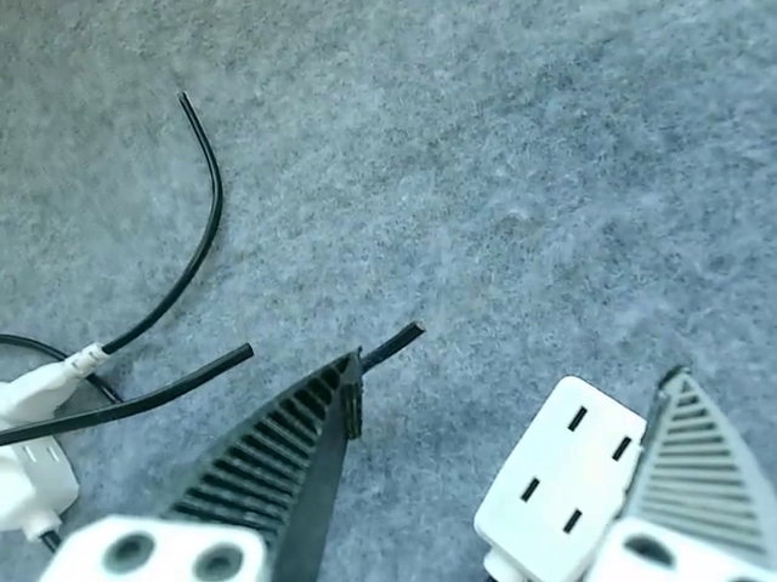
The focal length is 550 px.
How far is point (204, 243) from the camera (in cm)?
21.0
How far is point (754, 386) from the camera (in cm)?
14.4
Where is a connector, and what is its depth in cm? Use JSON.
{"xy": [30, 399], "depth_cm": 19.3}
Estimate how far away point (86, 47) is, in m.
0.270
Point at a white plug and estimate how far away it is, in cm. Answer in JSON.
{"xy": [549, 506], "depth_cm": 13.8}
